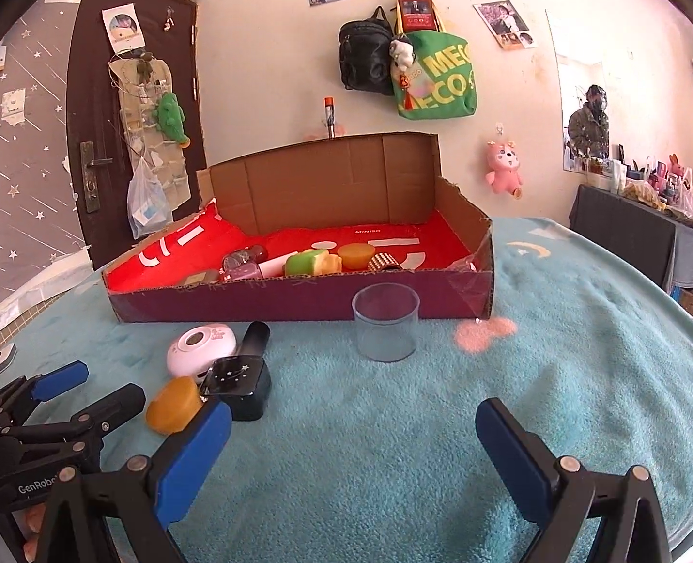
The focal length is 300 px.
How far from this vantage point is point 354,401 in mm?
146

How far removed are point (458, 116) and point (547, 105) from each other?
1.609ft

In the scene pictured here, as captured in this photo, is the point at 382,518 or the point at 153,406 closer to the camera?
the point at 382,518

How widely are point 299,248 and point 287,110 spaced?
1.148 metres

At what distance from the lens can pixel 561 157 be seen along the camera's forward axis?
1035 mm

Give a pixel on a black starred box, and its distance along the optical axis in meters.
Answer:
[240,384], 0.139 meters

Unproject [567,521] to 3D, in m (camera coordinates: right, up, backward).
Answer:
(0.049, -0.050, -0.034)

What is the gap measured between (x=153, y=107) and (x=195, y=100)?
0.353 m

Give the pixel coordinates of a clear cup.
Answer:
(387, 323)

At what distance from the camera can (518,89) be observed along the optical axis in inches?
37.56

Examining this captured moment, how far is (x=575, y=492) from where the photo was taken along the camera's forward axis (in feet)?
0.137

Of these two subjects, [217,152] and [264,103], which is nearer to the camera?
[264,103]

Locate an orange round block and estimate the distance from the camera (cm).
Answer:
(175, 406), 12.2 cm

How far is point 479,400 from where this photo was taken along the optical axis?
13.2 cm

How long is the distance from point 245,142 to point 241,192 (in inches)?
42.30

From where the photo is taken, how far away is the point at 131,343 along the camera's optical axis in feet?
0.720

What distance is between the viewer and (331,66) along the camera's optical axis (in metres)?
1.081

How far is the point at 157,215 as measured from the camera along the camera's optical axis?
3.108ft

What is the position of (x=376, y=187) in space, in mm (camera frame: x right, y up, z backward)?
(42, 138, -419)

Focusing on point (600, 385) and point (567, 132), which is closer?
point (600, 385)

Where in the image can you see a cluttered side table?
[667, 222]
